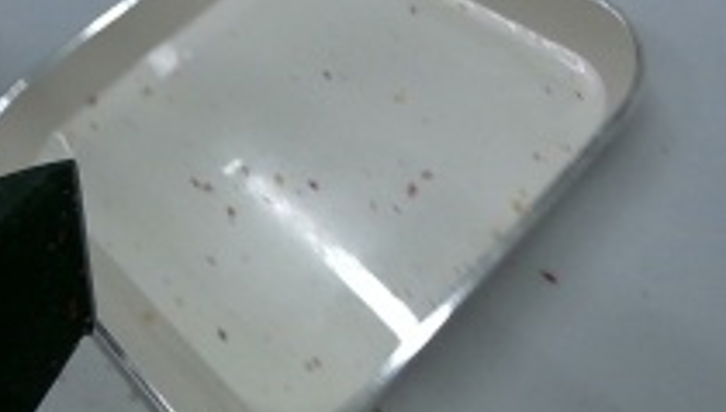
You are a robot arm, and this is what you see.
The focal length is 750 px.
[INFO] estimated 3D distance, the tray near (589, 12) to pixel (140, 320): 0.144 m
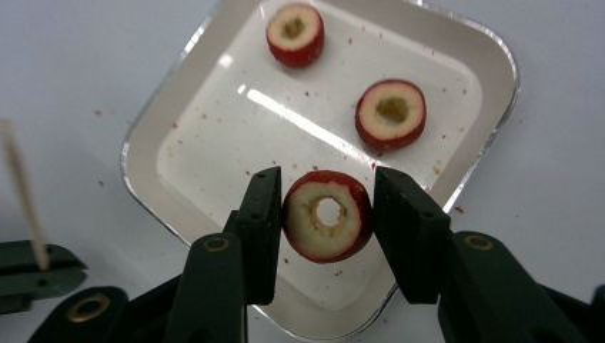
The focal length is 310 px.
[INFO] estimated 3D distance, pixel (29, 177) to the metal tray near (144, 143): 0.099 m
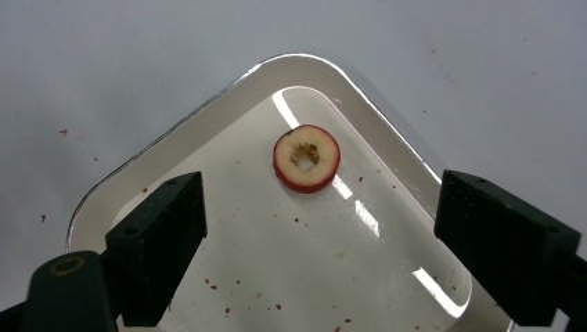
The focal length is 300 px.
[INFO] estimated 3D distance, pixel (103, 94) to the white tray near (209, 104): 0.075 m
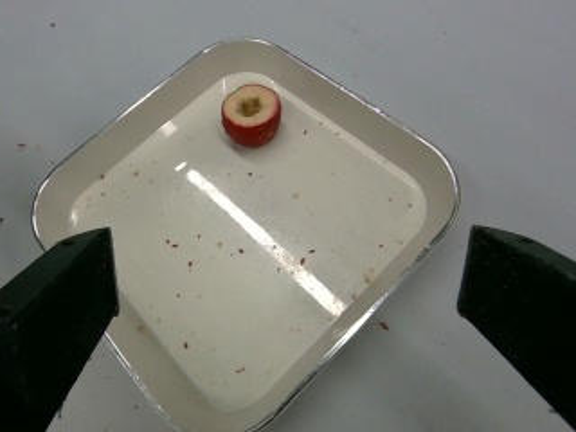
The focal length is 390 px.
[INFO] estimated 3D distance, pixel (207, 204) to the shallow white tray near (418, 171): 0.097 m
